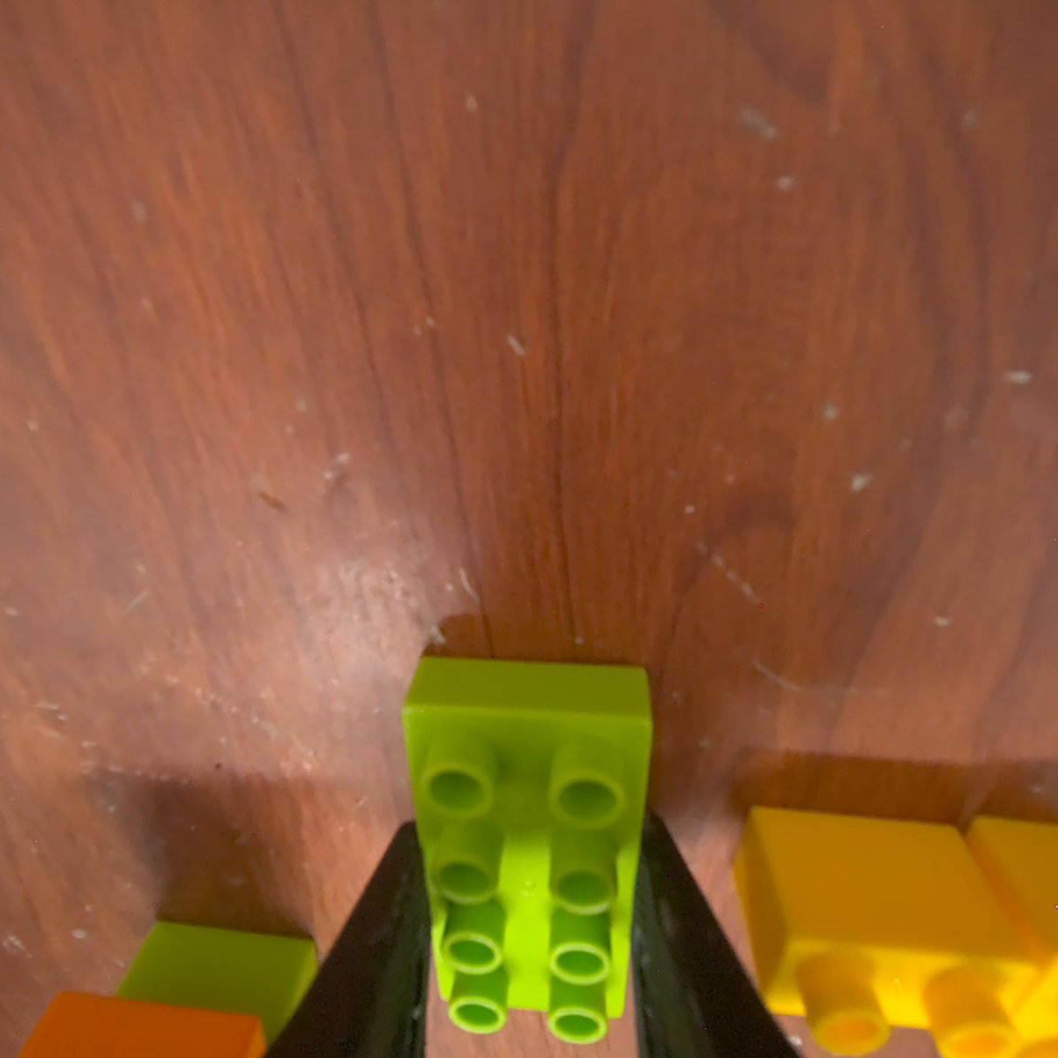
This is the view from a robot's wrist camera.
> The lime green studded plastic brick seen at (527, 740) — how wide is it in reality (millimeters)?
It's about 29 millimeters across.
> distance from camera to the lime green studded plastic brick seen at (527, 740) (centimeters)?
7 centimeters, roughly.
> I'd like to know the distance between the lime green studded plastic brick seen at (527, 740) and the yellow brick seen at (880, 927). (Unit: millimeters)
Roughly 52 millimeters.
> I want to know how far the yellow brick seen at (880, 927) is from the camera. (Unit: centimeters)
About 8 centimeters from the camera.
